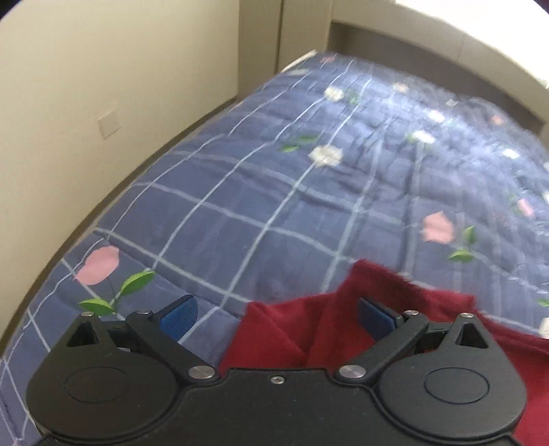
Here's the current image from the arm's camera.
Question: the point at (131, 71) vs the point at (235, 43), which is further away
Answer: The point at (235, 43)

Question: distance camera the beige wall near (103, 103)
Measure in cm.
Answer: About 70.2 cm

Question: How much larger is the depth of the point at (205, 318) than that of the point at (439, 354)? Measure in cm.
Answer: About 11.4 cm

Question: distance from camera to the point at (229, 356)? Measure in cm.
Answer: About 14.2 cm

